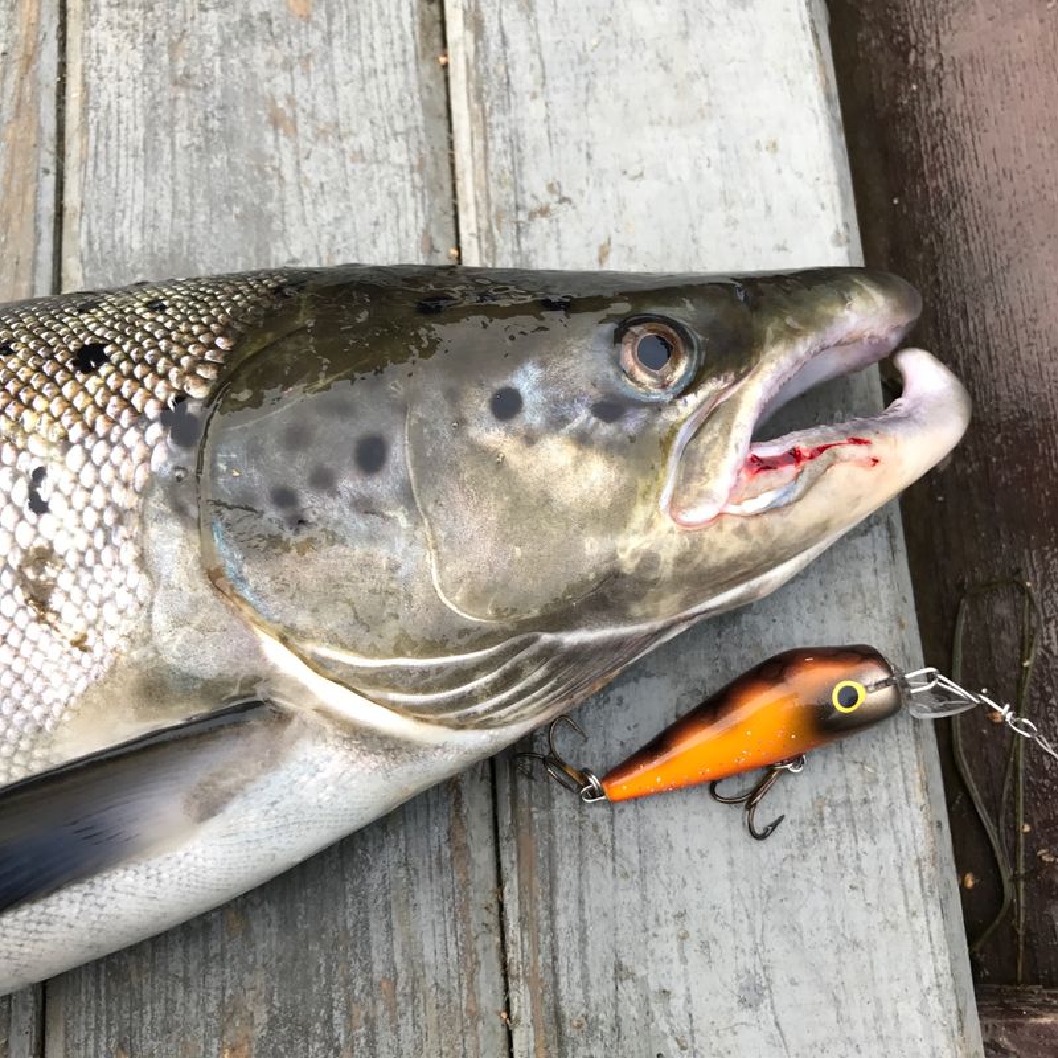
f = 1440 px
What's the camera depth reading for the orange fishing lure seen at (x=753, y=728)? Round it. 15 inches
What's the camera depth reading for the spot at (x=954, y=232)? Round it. 18 inches
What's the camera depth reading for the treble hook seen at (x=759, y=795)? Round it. 15 inches
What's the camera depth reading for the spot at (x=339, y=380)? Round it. 13 inches
